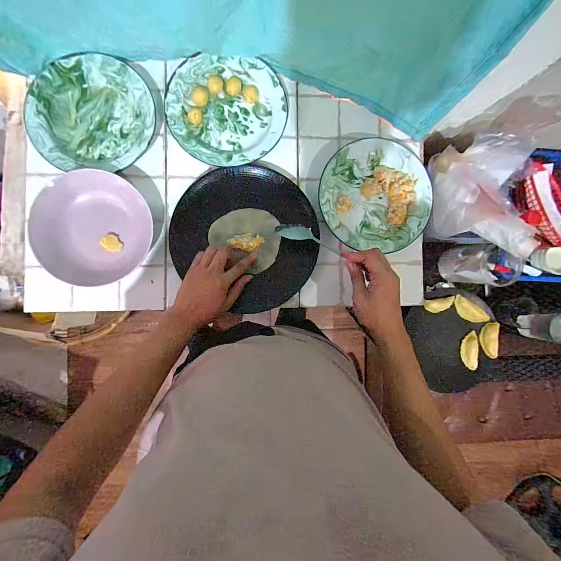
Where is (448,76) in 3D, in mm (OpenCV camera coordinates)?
(261, -317, 445)

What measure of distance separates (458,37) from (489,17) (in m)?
0.041

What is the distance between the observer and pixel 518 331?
0.751m

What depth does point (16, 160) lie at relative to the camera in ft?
1.719

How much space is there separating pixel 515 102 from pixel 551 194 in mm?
311

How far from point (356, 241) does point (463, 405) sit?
1032 mm

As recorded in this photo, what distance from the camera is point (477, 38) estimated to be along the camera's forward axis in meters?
0.387

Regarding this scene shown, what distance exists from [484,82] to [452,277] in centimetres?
40.4

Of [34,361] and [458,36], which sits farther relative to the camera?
[34,361]

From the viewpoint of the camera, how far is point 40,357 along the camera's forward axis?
4.254 ft

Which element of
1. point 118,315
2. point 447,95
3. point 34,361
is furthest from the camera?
point 34,361

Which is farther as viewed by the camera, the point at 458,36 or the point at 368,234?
the point at 368,234

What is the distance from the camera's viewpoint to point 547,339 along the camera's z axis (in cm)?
71.2

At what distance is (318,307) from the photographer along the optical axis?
548mm

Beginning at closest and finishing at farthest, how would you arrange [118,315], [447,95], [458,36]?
[458,36] < [447,95] < [118,315]

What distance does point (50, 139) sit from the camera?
502mm

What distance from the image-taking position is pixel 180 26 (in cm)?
40.9

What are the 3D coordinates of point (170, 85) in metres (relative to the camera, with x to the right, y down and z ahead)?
(-0.197, -0.348, 0.512)

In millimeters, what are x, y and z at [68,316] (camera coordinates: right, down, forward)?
(-573, 96, 774)

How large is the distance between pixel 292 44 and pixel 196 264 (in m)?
0.400

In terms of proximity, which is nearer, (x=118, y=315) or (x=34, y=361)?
(x=118, y=315)

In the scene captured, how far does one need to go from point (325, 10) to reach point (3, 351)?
163.6 centimetres

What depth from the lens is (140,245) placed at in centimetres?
53.0
